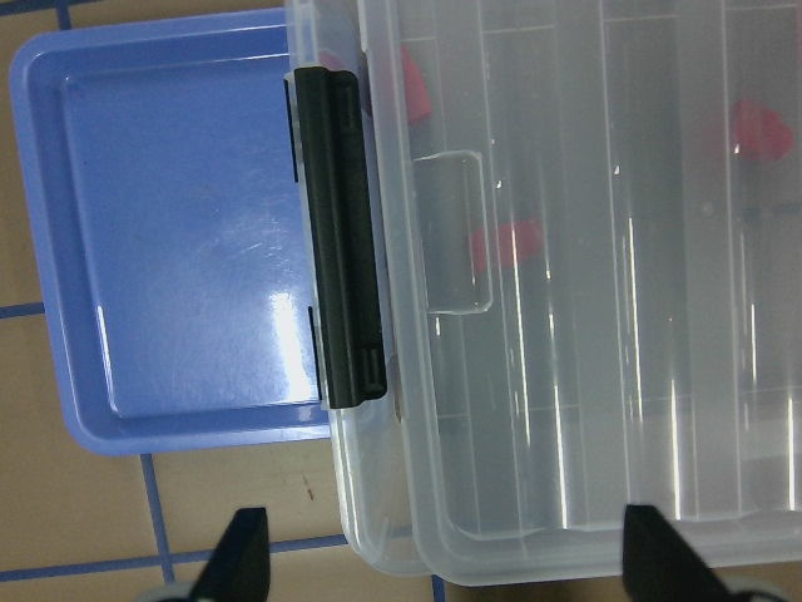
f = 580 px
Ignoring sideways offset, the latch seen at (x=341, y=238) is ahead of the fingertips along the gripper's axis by 15.4 centimeters.
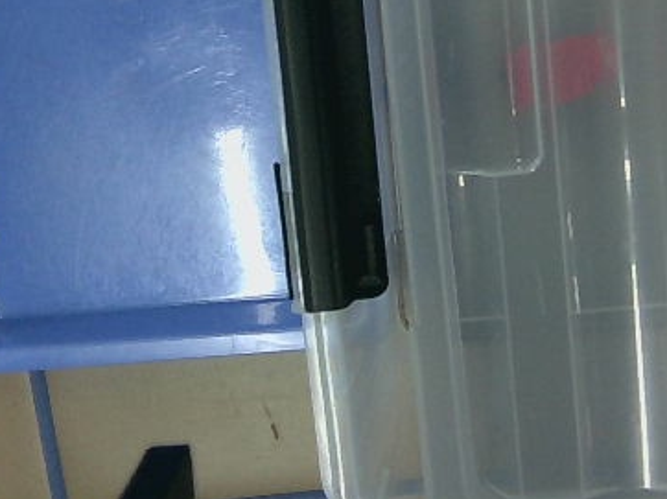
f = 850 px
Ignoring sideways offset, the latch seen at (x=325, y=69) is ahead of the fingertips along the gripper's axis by 15.8 centimeters.
